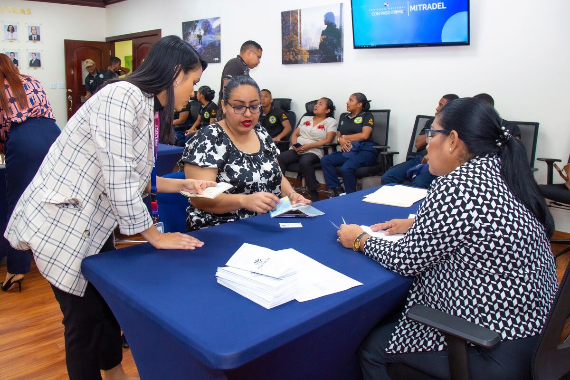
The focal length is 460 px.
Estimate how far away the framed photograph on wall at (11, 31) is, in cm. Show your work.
Edge pixels: (10, 24), (10, 41)
Physical span ≈ 32.4 cm
Span in the image = 41 − 24 = 17 px
Distance from the camera = focal length × physical span / span in the image = 460 × 32.4 / 17 = 876.7 cm
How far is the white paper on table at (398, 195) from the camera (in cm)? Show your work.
Edge pixels: (362, 200), (427, 190)
Physical span ≈ 32.8 cm
Span in the image = √((427 − 362)² + (200 − 190)²) = 66 px
Distance from the camera = focal length × physical span / span in the image = 460 × 32.8 / 66 = 228.6 cm
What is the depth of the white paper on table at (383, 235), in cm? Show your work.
Edge pixels: (359, 226), (403, 236)
Physical span ≈ 16.8 cm
Span in the image = √((403 − 359)² + (236 − 226)²) = 45 px
Distance from the camera = focal length × physical span / span in the image = 460 × 16.8 / 45 = 171.7 cm
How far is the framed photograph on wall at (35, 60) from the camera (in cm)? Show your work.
Edge pixels: (34, 52), (34, 68)
Physical span ≈ 30.9 cm
Span in the image = 68 − 52 = 16 px
Distance from the camera = focal length × physical span / span in the image = 460 × 30.9 / 16 = 888.4 cm
